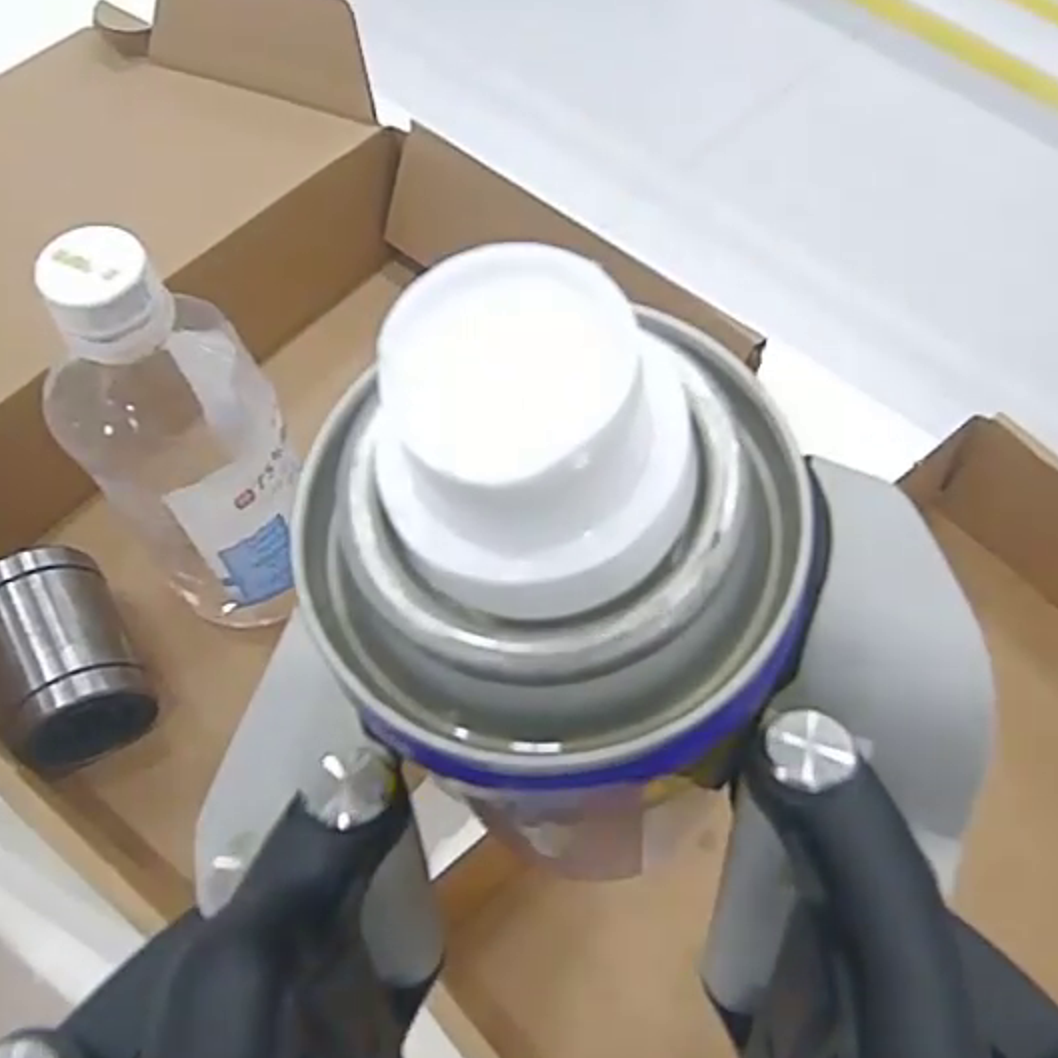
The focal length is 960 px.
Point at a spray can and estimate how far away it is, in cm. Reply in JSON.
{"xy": [547, 515], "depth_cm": 6.5}
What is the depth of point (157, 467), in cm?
28.8
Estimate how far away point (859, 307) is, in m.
1.581
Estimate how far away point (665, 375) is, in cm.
7.4
